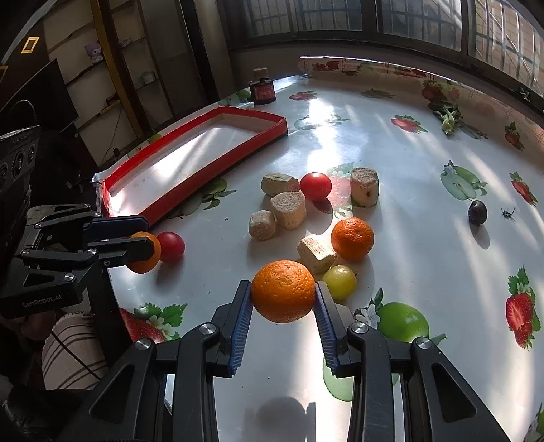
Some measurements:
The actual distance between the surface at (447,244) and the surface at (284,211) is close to 16.9 cm.
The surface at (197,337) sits 7.1 cm from the camera.
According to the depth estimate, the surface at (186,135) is 41.7 cm from the camera.
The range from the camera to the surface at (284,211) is 19.6 cm.
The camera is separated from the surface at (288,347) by 14.3 cm.
